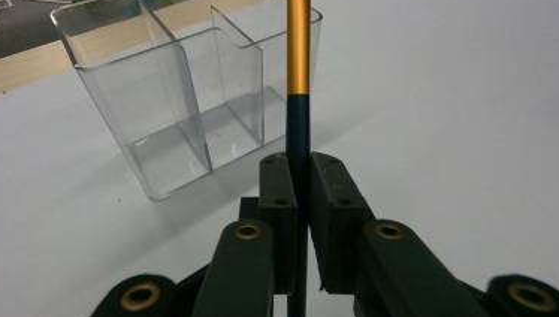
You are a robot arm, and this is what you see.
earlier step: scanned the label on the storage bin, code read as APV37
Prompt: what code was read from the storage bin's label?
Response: the code on the bin's label was APV37.

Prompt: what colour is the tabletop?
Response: the tabletop is white or light grey.

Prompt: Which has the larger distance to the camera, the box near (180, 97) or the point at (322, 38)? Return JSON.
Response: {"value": "point at (322, 38)"}

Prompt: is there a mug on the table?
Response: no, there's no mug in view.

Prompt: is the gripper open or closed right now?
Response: it's closed around a thin stick-like object.

